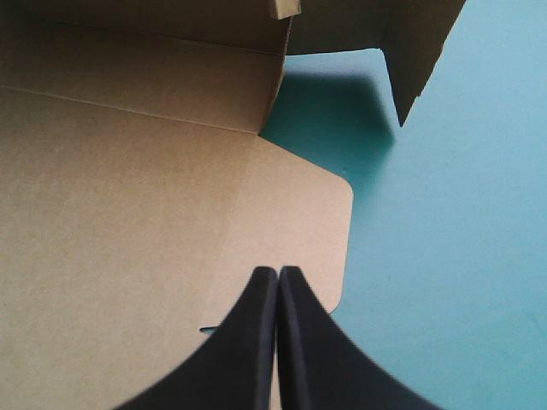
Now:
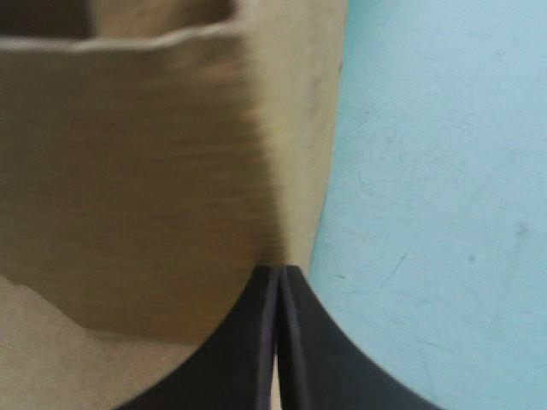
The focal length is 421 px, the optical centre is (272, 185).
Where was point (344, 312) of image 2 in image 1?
[274, 208]
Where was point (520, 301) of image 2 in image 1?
[376, 189]
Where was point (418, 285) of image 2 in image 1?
[317, 188]
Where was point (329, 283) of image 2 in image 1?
[263, 193]
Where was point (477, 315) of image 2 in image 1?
[351, 200]
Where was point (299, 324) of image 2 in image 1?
on the gripper
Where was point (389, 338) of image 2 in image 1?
[301, 218]
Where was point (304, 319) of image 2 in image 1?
on the gripper
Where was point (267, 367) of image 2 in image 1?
on the gripper
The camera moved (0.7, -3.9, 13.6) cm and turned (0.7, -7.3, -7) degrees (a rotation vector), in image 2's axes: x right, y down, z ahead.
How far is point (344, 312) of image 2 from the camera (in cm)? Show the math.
In image 1: (274, 208)
Lens distortion: small
With the camera's turn undone = (274, 208) rotated by (-0.7, 7.3, 7) degrees = (325, 217)
Disparity in y = 217 - 312 = -95 px
Pixels from centre = 217 - 185 = 32 px
Depth = (focal length × move down - pixels from centre × move ahead) / disparity = (421 × (-3.9) - 32 × 13.6) / (-95) = (-1641.9 - 435.2) / (-95) = -2077.1 / (-95) = 21.9 cm
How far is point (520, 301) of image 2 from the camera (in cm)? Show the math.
In image 1: (376, 189)
Lens distortion: small
With the camera's turn undone = (376, 189) rotated by (-0.7, 7.3, 7) degrees = (433, 211)
Disparity in y = 211 - 301 = -90 px
Pixels from centre = 211 - 185 = 26 px
Depth = (focal length × move down - pixels from centre × move ahead) / disparity = (421 × (-3.9) - 26 × 13.6) / (-90) = (-1641.9 - 353.6) / (-90) = -1995.5 / (-90) = 22.2 cm
